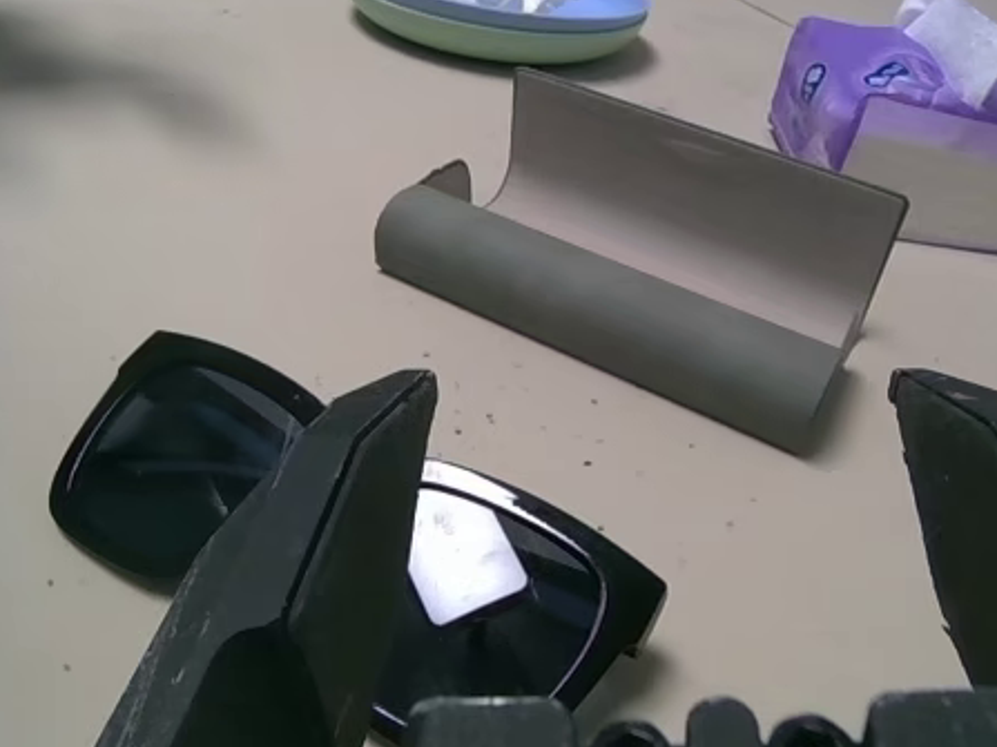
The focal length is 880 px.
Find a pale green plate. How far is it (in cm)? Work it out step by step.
Pixel: (487, 43)
Edges: (360, 11), (615, 49)
Size in the image = √((615 − 360)² + (49 − 11)²) = 258 px
Actual size ≈ 14.7 cm
Depth = focal length × actual size ÷ size in the image = 880 × 14.7 ÷ 258 = 50.1 cm
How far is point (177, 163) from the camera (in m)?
0.33
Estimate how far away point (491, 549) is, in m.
0.18
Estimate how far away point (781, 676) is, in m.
0.19
